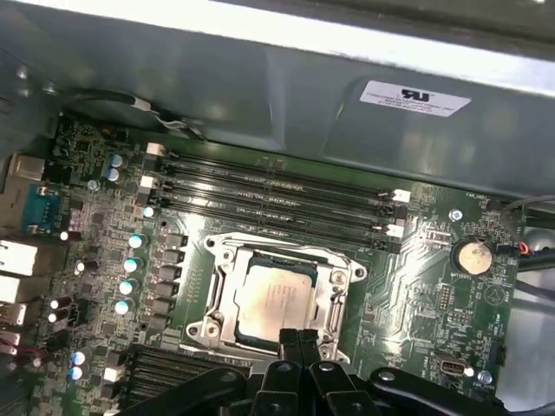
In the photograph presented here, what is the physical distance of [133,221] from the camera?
0.22 meters

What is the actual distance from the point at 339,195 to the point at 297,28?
152 mm

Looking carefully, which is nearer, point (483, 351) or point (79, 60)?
point (79, 60)

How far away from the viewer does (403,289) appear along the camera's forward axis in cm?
21.2

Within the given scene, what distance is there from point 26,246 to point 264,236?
0.14 meters

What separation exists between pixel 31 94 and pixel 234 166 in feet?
0.36

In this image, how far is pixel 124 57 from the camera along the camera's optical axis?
4.84 inches

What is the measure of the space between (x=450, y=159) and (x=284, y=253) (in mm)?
105

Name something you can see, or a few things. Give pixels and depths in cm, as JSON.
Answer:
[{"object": "coin battery", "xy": [473, 255], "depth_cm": 20.6}, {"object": "cpu cover", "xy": [337, 294], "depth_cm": 20.7}]

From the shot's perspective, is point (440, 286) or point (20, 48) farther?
point (440, 286)

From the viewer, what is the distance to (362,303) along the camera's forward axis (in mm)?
212

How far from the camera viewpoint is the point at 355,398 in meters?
0.09

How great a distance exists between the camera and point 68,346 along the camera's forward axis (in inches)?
8.49

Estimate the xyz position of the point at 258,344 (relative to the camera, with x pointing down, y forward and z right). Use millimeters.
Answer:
(81, 209, -10)

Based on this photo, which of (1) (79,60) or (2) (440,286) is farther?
(2) (440,286)

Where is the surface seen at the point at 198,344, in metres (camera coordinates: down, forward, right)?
(0.083, 0.214, -0.048)

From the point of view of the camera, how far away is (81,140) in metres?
0.22

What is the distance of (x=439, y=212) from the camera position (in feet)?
0.70
